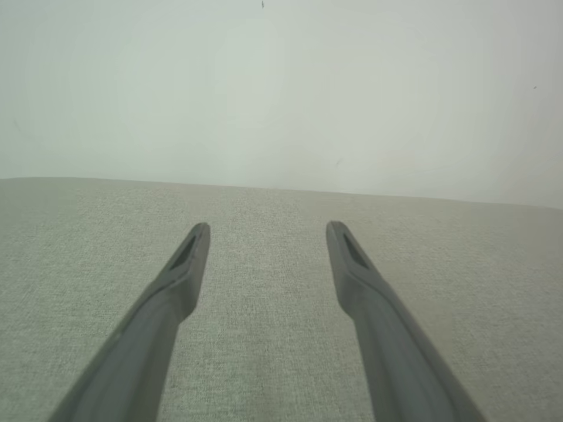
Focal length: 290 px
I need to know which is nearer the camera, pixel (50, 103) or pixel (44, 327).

pixel (44, 327)

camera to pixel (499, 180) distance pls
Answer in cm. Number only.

68

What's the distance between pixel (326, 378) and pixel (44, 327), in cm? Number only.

18

